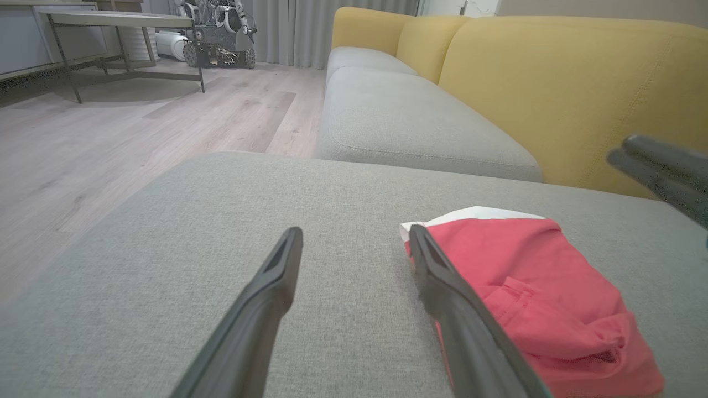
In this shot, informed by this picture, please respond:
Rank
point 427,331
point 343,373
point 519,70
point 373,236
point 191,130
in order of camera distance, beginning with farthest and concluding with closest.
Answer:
point 191,130 → point 519,70 → point 373,236 → point 427,331 → point 343,373

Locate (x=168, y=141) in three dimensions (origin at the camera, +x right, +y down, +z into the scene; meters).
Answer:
(-0.867, -0.323, 1.240)

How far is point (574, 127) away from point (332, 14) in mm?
3380

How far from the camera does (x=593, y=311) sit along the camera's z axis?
191 millimetres

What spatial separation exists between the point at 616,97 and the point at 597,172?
16.3 cm

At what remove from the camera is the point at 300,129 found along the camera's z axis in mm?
1574

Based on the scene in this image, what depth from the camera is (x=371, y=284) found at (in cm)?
23.2

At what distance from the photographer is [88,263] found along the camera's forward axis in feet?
0.760

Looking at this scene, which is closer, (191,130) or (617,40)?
(617,40)

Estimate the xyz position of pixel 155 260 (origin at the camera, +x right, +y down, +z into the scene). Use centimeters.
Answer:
(-17.6, 4.4, 23.5)

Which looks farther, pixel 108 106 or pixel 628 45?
pixel 108 106

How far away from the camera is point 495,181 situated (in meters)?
0.447

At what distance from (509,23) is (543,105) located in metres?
0.484

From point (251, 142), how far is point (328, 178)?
1.105 m

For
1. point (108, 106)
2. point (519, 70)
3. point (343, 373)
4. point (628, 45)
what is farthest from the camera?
point (108, 106)

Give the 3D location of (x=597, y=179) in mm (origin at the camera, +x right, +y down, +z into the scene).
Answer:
(568, -74, 613)

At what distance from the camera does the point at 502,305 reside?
0.177 metres

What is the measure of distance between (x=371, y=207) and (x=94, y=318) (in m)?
0.266

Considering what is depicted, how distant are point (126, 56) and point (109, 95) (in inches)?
25.64

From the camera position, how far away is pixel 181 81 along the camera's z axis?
2.139m

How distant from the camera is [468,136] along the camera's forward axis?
2.219ft

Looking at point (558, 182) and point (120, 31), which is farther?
point (120, 31)

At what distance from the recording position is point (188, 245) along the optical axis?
0.252 meters
